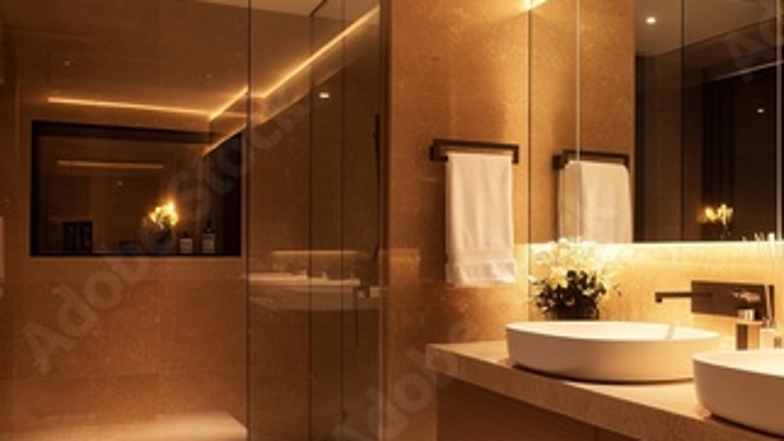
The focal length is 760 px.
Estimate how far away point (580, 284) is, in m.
2.82
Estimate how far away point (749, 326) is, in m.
2.18
